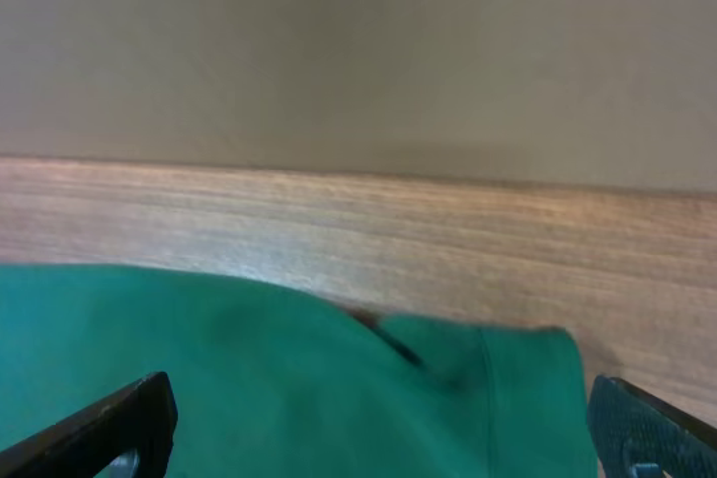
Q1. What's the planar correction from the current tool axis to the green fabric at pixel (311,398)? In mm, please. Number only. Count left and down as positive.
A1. 41, 91

